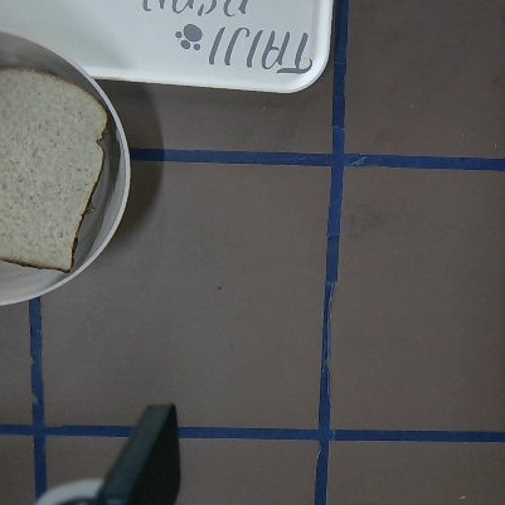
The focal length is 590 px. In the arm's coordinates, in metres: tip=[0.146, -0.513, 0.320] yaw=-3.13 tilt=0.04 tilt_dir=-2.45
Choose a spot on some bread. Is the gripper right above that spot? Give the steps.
Bread: at (10, 175)
Spot straight below the gripper: (311, 241)
Error right in the picture ≈ -0.219 m
Error up in the picture ≈ 0.062 m
Picture right, in the arm's axes = (cos(yaw), sin(yaw)) = (cos(-3.13), sin(-3.13)) = (-1.000, -0.012)
Picture up, in the arm's axes = (-sin(yaw), cos(yaw)) = (0.012, -1.000)
Move = error right × picture right + error up × picture up = -0.219 × (-1.000, -0.012) + 0.062 × (0.012, -1.000) = (0.220, -0.059) m
Goal = tip + move = (0.146, -0.513) + (0.220, -0.059) = (0.366, -0.572) m
Length of the move = √(0.220² + (-0.059)²) = 0.228 m
Lined up (within 0.02 m)? 0.228 ≥ 0.02, so no
